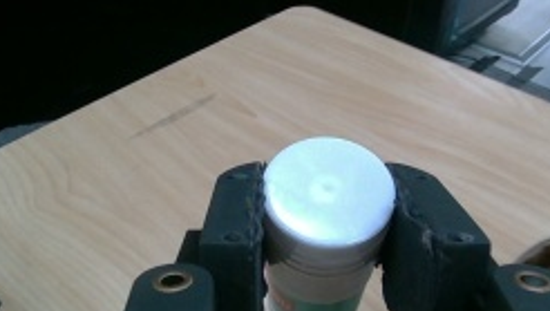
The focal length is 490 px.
The distance between the lens and the small bottle seen at <325, 195> is 90 millimeters.
From the viewpoint of this photo, the surface at <338, 3> is 1343 millimeters away.
In the comparison between the surface at <463, 184> and the surface at <253, 7>, the closer to the camera is the surface at <463, 184>.
